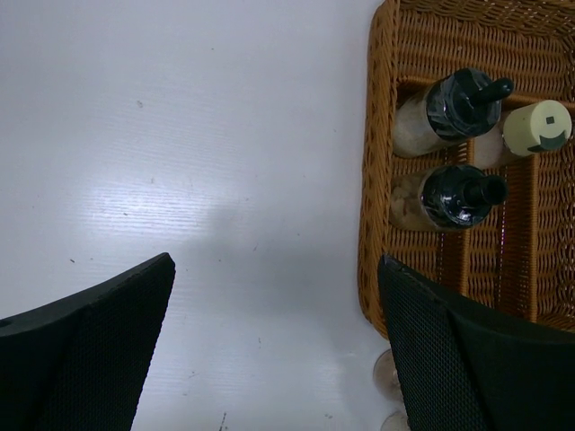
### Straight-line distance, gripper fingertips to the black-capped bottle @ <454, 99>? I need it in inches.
9.7 in.

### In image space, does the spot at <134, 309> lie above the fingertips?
No.

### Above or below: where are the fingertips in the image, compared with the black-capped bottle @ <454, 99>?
Below.

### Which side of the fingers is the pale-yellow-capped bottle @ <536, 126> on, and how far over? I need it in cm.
23.6 cm to the right.

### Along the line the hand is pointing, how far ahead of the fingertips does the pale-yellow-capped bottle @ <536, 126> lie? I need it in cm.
19.3 cm.

